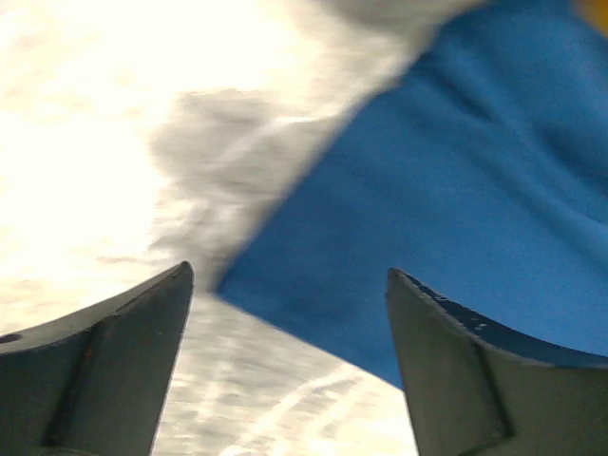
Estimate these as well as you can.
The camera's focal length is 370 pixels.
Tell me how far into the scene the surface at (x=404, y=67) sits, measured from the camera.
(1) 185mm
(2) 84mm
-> (1)
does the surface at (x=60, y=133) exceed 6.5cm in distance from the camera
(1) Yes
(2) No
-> (1)
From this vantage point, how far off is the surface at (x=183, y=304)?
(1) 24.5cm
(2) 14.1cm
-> (2)
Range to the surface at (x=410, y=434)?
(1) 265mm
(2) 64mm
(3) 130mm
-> (1)
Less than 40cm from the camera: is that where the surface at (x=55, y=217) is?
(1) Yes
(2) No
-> (1)
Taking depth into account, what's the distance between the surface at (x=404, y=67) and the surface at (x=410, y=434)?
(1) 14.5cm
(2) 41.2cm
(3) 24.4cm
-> (3)
